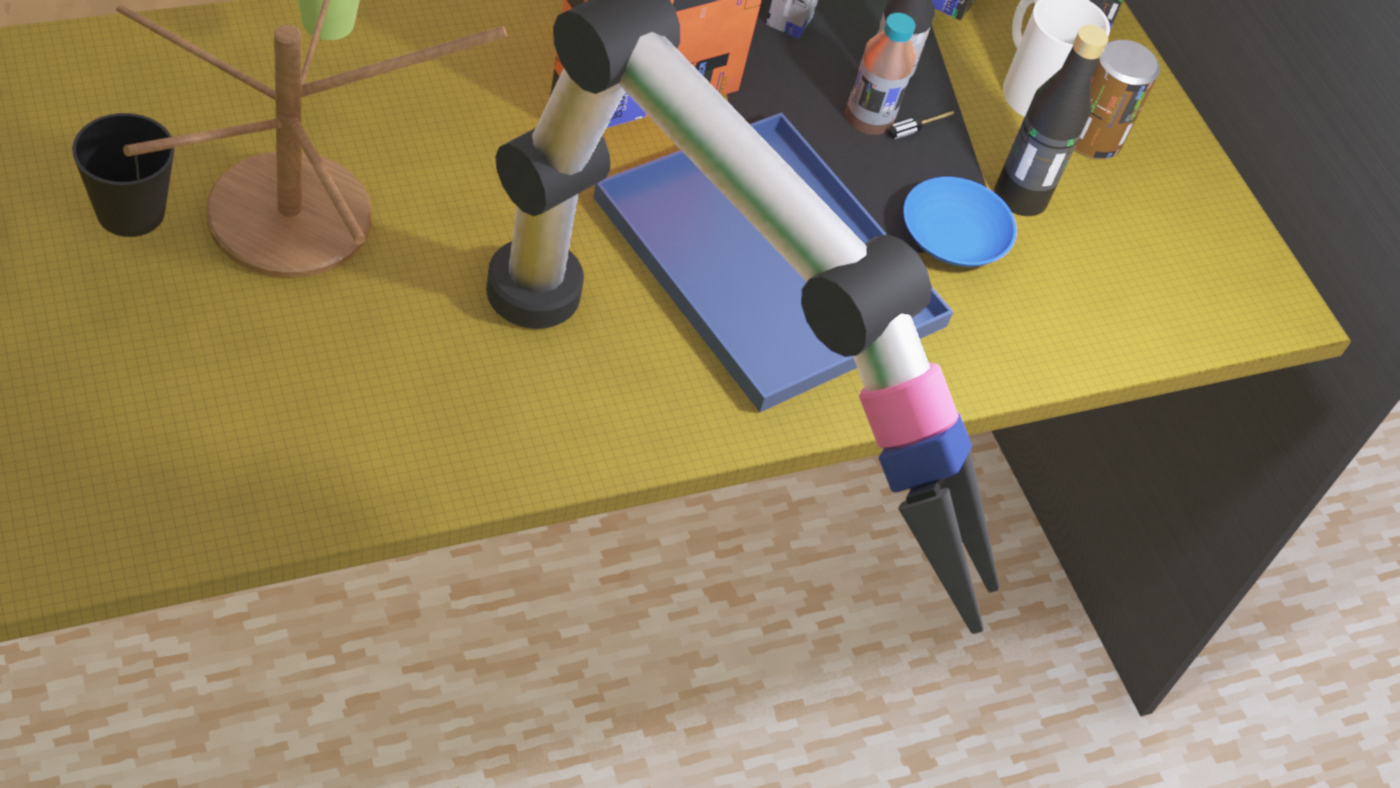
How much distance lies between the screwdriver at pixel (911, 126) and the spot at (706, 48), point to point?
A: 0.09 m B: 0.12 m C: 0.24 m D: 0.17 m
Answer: C: 0.24 m
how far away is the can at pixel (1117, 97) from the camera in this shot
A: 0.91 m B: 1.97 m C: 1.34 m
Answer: B: 1.97 m
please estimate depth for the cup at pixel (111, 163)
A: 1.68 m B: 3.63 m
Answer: A: 1.68 m
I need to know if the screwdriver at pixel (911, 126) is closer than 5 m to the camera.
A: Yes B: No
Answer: A: Yes
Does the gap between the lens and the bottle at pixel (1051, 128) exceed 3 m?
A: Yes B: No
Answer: B: No
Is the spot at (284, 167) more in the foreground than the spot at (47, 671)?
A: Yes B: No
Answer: A: Yes
